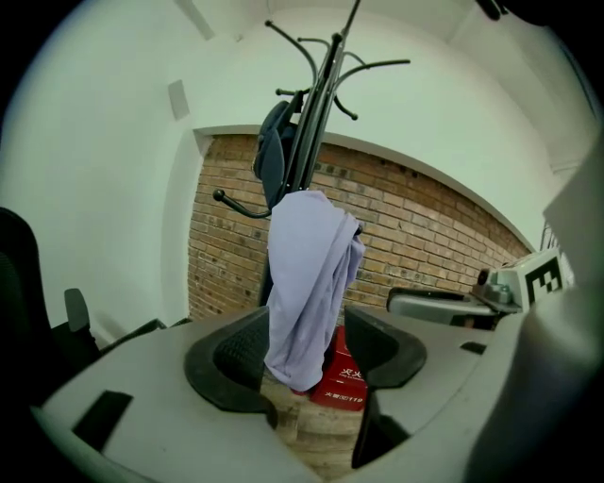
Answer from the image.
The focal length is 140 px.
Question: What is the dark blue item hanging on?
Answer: The black coat rack.

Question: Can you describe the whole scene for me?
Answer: A wide, fisheye-style view looks past a gripper with black fingertips at a lavender cloth in front of a black coat stand. Behind it are a brick wall section and plain white walls, with a red box with white lettering on the floor below. Part of a black chair is visible on the left, and a device with a black-and-white square marker is on the right.

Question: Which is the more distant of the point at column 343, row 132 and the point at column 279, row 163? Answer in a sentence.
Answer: Looking at the point at column 343, row 132 and the point at column 279, row 163, the one further back is the point at column 343, row 132.

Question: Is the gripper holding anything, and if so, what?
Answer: It seems to be holding a lavender cloth.

